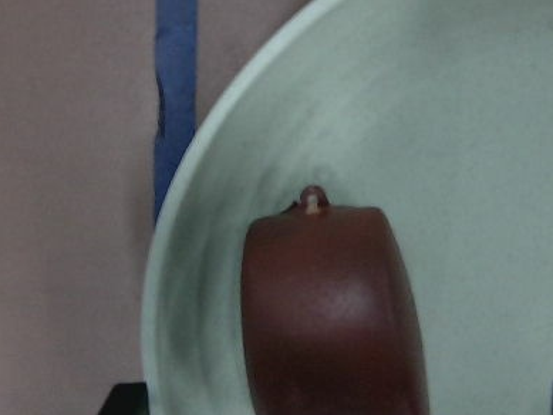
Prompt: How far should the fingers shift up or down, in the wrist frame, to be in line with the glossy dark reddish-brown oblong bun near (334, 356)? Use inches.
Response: up: 0.9 inches

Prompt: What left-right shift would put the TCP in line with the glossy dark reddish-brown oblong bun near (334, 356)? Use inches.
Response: left: 0.2 inches

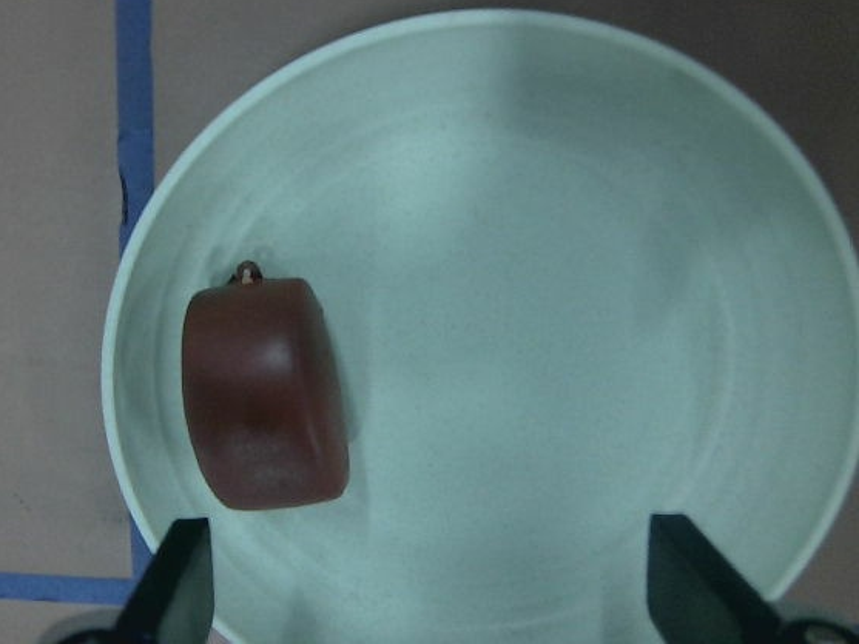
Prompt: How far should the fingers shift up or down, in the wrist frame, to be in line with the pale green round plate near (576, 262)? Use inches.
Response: up: 2.2 inches

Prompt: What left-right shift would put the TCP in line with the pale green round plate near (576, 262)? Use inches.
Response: right: 1.8 inches

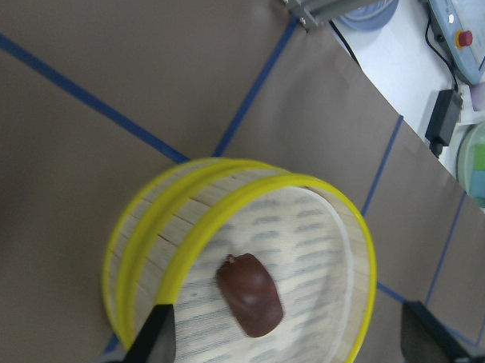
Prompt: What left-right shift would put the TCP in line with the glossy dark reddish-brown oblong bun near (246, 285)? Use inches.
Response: left: 0.8 inches

